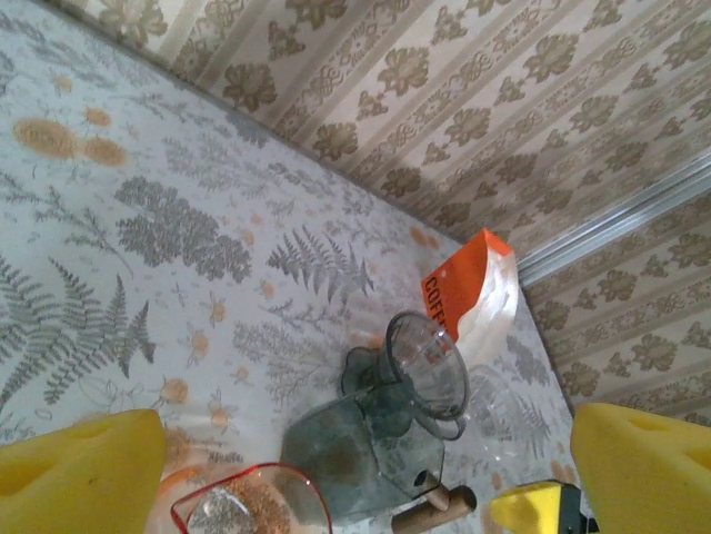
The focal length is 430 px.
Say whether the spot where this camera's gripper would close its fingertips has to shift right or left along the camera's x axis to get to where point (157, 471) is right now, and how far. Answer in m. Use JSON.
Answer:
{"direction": "left", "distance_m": 0.045}

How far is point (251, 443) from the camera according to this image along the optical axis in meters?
0.327

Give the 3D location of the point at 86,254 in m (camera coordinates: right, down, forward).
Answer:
(-0.198, -0.010, 0.312)

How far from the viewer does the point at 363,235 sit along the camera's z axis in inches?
23.12

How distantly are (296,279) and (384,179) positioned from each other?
0.312 metres

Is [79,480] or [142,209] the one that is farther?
[142,209]

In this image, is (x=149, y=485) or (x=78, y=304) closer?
(x=149, y=485)

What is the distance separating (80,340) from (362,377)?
0.248 metres

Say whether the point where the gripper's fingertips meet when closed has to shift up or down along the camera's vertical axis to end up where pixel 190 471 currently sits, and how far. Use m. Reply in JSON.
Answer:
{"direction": "down", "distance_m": 0.101}

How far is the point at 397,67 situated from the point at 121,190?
360mm

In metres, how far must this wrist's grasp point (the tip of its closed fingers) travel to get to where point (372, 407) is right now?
0.224

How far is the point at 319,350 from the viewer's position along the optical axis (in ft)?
1.391

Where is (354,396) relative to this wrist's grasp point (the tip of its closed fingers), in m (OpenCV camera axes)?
(-0.005, 0.058, 0.216)

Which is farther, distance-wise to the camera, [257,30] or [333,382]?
[257,30]

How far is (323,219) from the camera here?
540 millimetres

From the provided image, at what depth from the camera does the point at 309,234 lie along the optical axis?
50.6 centimetres

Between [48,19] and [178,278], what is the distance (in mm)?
277

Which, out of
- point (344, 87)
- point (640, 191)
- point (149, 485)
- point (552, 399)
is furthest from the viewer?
point (640, 191)

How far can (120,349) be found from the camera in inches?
11.62

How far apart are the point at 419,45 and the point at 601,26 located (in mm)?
232

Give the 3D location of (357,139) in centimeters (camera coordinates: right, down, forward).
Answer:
(-0.3, -18.6, 62.7)

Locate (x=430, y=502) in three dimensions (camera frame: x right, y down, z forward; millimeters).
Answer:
(55, 180, 330)

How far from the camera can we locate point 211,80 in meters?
0.522

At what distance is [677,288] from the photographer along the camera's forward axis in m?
0.758

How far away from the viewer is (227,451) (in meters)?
0.311

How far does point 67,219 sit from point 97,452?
0.994ft

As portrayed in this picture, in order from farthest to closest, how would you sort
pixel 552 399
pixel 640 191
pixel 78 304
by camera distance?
pixel 640 191
pixel 552 399
pixel 78 304
